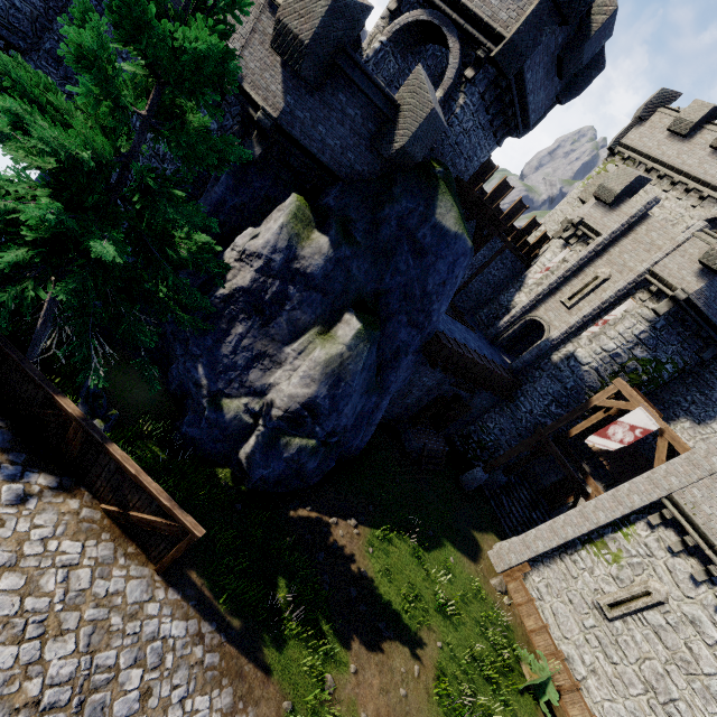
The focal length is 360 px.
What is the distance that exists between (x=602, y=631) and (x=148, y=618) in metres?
16.9

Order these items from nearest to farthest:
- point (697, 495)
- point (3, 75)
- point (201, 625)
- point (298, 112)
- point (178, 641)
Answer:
point (3, 75) → point (178, 641) → point (201, 625) → point (298, 112) → point (697, 495)

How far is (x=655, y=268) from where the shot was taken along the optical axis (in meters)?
17.9

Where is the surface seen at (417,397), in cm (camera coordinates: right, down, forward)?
(307, 201, 1869)

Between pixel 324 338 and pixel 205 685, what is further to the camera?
pixel 324 338

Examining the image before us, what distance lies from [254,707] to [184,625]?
2.48 metres

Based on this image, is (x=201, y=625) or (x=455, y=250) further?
(x=455, y=250)

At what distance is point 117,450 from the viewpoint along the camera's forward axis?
6.77m

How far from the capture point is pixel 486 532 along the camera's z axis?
754 inches

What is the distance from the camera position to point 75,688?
19.0 ft

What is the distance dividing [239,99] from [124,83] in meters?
5.28

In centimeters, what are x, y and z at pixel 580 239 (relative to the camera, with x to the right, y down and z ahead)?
(1327, -712, 2139)

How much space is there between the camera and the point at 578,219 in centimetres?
2119

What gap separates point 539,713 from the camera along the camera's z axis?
1361 centimetres

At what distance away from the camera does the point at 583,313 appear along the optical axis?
19625 millimetres

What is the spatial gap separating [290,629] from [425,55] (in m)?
20.7

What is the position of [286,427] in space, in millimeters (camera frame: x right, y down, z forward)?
(-2321, 2213, 11516)

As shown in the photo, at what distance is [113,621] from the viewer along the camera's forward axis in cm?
656

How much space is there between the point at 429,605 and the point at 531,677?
5524 mm

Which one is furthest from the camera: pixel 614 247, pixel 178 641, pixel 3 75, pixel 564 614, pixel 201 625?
pixel 614 247

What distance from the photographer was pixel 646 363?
18547mm

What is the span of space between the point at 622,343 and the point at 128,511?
863 inches

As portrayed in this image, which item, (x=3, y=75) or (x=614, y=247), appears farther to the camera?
(x=614, y=247)
